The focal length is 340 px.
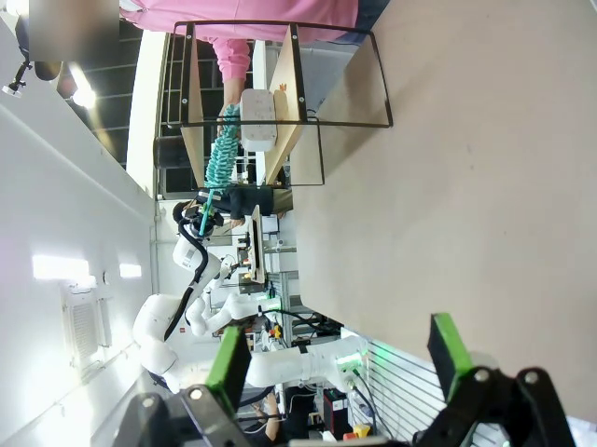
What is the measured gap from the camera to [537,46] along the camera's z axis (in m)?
0.232

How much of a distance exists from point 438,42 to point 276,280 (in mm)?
2280

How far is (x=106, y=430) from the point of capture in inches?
106.33

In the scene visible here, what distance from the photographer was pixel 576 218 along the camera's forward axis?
227 millimetres

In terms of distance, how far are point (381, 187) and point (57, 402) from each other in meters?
2.853

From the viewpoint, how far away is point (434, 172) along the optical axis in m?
0.447

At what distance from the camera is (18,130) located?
1777 millimetres

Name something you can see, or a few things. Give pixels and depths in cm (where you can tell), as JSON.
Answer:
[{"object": "duster", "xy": [221, 150]}, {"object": "shelf", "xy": [298, 102], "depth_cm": 48.6}]

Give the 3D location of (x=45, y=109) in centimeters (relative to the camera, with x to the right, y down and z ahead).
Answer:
(-198.9, -100.0, 208.1)

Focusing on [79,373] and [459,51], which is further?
[79,373]

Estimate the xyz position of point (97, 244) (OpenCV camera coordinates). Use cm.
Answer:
(-212.5, 11.6, 328.4)

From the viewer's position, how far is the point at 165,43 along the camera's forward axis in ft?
16.614

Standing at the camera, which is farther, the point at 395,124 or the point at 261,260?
the point at 261,260

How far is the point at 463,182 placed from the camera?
0.388 m

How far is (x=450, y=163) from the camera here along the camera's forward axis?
410 millimetres

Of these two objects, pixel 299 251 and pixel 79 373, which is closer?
pixel 299 251

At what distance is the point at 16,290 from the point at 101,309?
1.502 metres

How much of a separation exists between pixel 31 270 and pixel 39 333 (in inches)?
19.15
